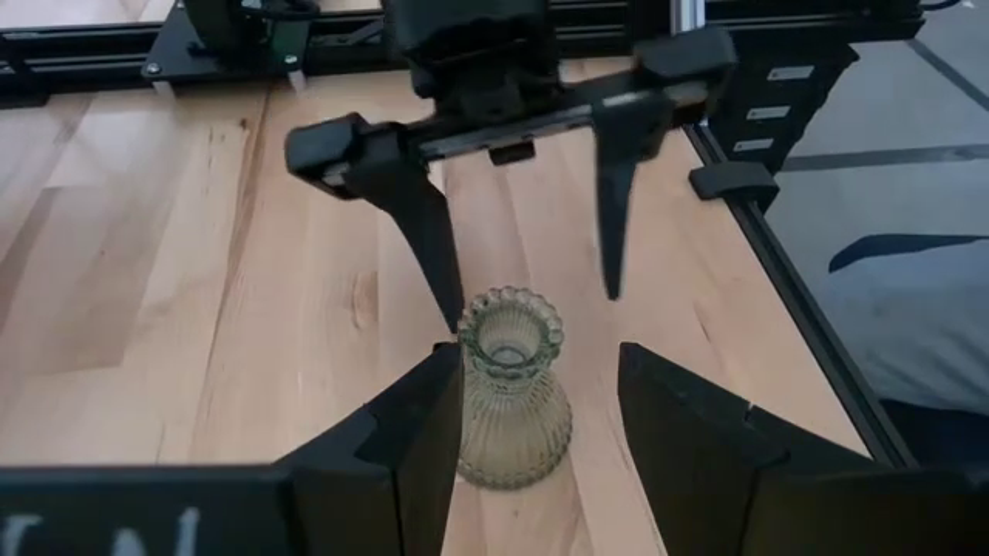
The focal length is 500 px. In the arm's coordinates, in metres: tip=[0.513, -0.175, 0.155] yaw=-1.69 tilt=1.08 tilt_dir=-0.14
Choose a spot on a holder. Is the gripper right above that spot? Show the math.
Holder: at (507, 394)
Where the gripper would land: (514, 550)
Error right in the image: about -0.004 m
Error up in the image: about 0.043 m
Image right, in the arm's axes = (cos(yaw), sin(yaw)) = (cos(-1.69), sin(-1.69)) = (-0.119, -0.993)
Image up, in the arm's axes = (-sin(yaw), cos(yaw)) = (0.993, -0.119)
Move = error right * image right + error up * image up = -0.004 * (-0.119, -0.993) + 0.043 * (0.993, -0.119) = (0.043, -0.001) m
Target = tip + move = (0.513, -0.175) + (0.043, -0.001) = (0.556, -0.176) m
Distance to move = sqrt(0.043^2 + (-0.001)^2) = 0.043 m
Lined up (within 0.02 m)? 0.043 >= 0.02, so no
